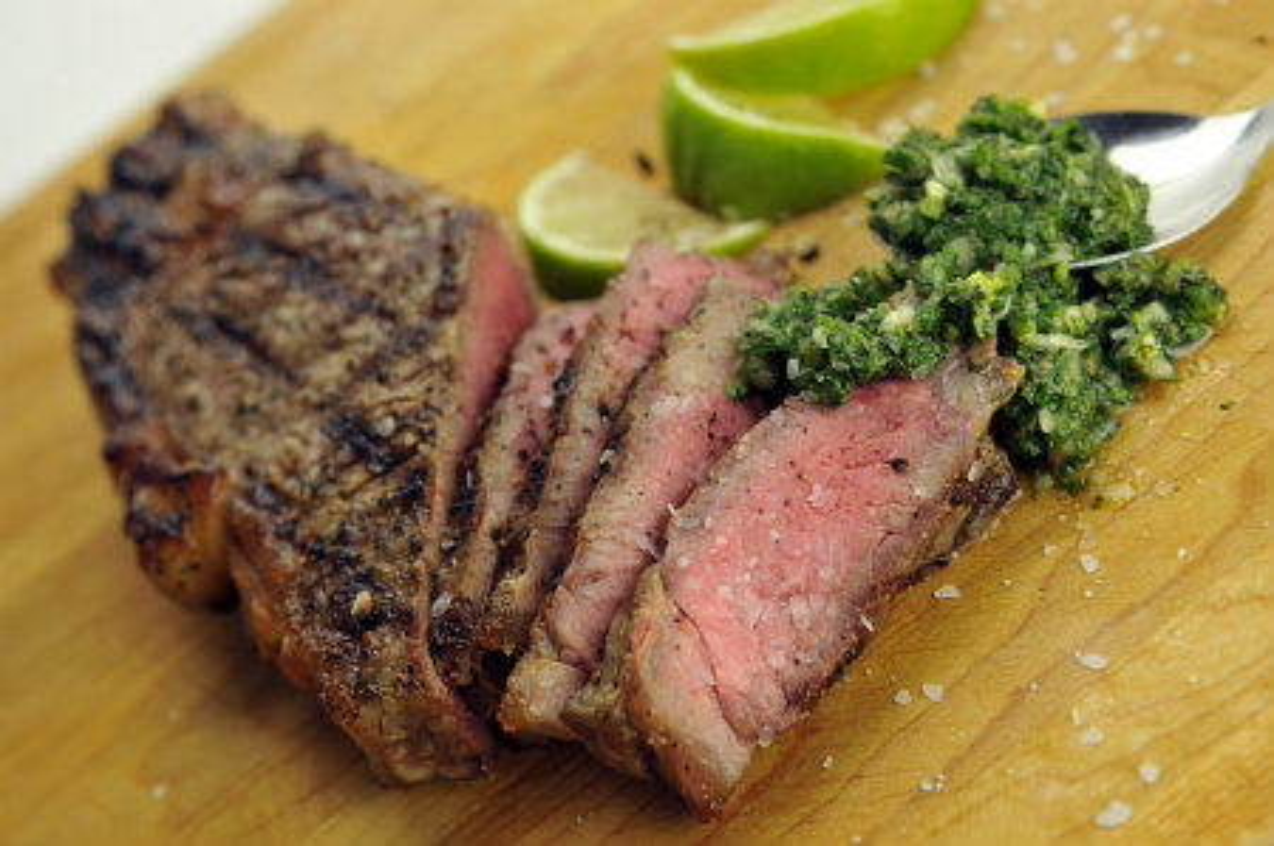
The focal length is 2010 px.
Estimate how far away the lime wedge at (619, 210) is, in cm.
43.6
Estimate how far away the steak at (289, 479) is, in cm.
43.9
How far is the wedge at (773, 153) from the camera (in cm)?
43.0
